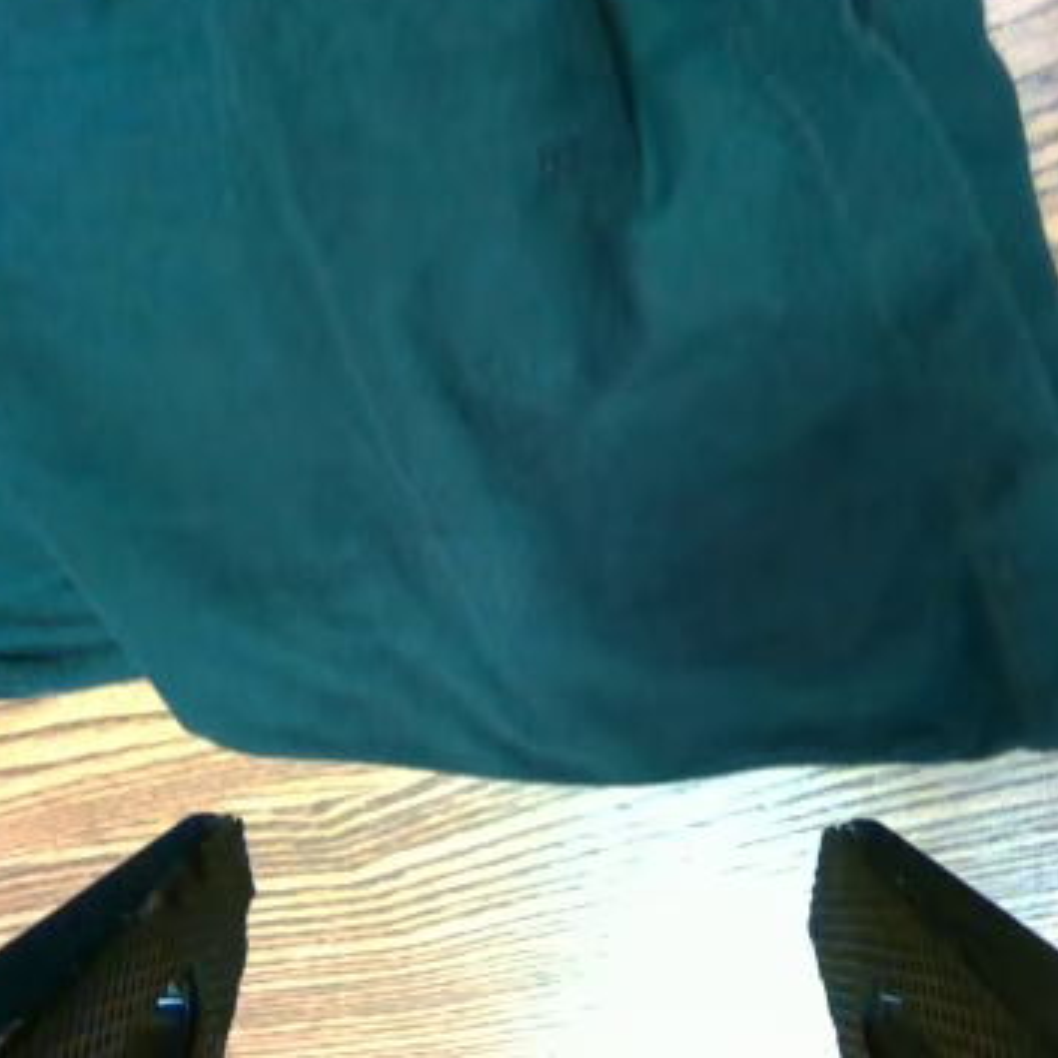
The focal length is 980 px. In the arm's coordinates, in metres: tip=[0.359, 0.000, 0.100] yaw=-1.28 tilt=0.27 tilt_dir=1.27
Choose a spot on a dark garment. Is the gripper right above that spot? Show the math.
Dark garment: pixel (406, 358)
Spot straight below the gripper: (652, 545)
Error right in the image ~ -0.052 m
Error up in the image ~ 0.035 m
Image right, in the arm's axes = (cos(yaw), sin(yaw)) = (cos(-1.28), sin(-1.28)) = (0.287, -0.958)
Image up, in the arm's axes = (-sin(yaw), cos(yaw)) = (0.958, 0.287)
Move = error right * image right + error up * image up = -0.052 * (0.287, -0.958) + 0.035 * (0.958, 0.287) = (0.019, 0.060) m
Goal = tip + move = (0.359, 0.000) + (0.019, 0.060) = (0.378, 0.060) m
Distance to move = sqrt(0.019**2 + 0.060**2) = 0.063 m
Lined up (within 0.02 m)? 0.063 >= 0.02, so no
